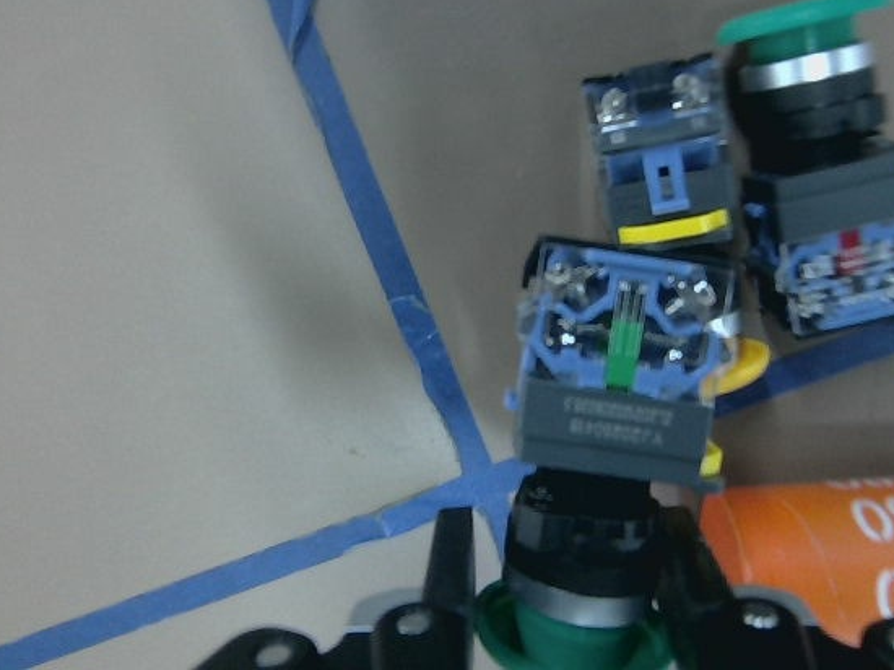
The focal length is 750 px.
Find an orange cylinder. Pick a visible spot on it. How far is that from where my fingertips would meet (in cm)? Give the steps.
Where the fingertips would meet: at (562, 553), depth ≈ 16.0 cm
Orange cylinder: at (868, 548), depth ≈ 17.8 cm
Ahead = object depth - fingertip depth = 17.8 - 16.0 = 1.8 cm
Right of the fingertips ≈ 7.4 cm
Down from the fingertips ≈ 0.5 cm
Distance = sqrt(ahead^2 + right^2 + down^2) = sqrt(1.8^2 + 7.4^2 + 0.5^2) = 7.6 cm
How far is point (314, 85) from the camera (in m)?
0.202
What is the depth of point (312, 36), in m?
0.200
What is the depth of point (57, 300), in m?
0.210
